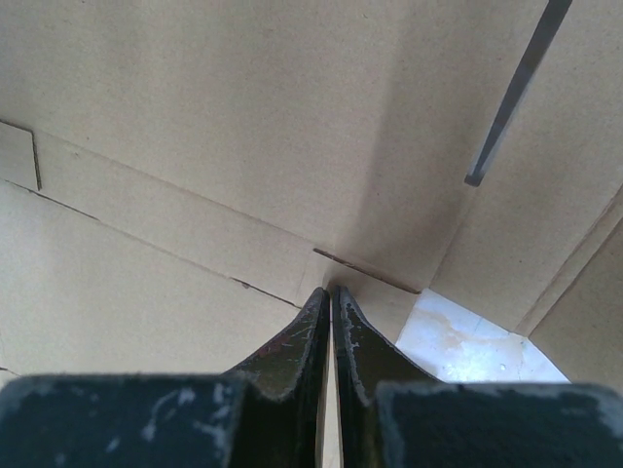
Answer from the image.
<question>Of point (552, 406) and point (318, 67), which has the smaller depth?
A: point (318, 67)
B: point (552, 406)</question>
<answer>B: point (552, 406)</answer>
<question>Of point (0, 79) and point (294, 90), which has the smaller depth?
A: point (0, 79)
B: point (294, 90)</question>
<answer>B: point (294, 90)</answer>
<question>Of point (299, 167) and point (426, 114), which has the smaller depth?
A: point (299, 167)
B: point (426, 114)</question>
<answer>B: point (426, 114)</answer>
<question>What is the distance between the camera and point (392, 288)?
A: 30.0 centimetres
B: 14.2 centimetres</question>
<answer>B: 14.2 centimetres</answer>
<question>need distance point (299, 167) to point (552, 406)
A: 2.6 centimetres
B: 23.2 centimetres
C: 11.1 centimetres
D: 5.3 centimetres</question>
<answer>C: 11.1 centimetres</answer>
